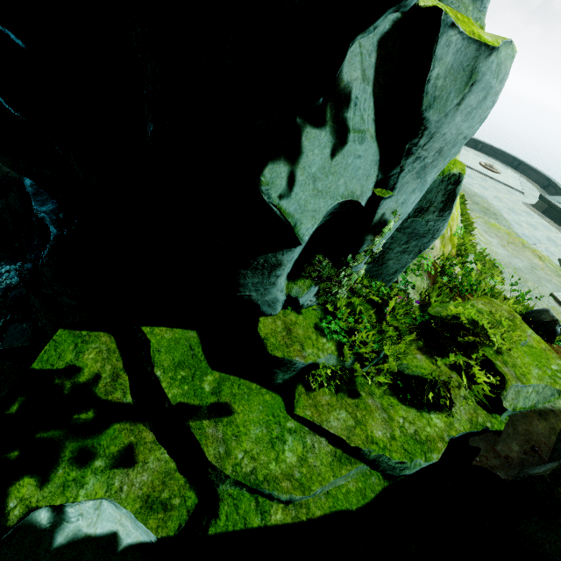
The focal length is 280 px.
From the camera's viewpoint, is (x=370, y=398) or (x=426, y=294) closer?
(x=370, y=398)

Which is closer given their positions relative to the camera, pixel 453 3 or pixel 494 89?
pixel 453 3

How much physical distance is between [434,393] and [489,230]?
11.4 meters

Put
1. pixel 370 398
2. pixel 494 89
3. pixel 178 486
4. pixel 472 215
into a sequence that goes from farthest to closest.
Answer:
pixel 472 215 → pixel 370 398 → pixel 178 486 → pixel 494 89

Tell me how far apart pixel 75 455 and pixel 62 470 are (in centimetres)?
20

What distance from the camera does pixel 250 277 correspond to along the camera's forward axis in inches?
164

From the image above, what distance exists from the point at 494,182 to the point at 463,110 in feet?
78.4

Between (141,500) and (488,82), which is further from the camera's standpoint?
(141,500)

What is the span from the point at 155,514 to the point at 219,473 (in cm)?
94

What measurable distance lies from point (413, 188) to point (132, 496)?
6021 mm

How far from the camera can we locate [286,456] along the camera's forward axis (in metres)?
4.41

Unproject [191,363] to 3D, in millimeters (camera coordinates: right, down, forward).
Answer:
(-1579, 1470, 4977)

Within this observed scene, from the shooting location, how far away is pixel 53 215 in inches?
354

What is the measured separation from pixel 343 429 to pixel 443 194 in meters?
4.61

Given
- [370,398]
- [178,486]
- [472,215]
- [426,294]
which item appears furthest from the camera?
[472,215]

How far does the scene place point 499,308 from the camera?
6859mm

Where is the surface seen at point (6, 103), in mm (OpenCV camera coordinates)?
(-3529, -2275, 3613)

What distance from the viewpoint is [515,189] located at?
72.1 ft

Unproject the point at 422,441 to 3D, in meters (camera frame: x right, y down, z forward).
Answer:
(2.43, 2.75, 4.79)

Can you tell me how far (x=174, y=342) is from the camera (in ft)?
16.9

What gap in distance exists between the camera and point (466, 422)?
5285mm

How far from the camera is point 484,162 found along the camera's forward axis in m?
24.8

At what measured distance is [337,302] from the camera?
18.7 feet
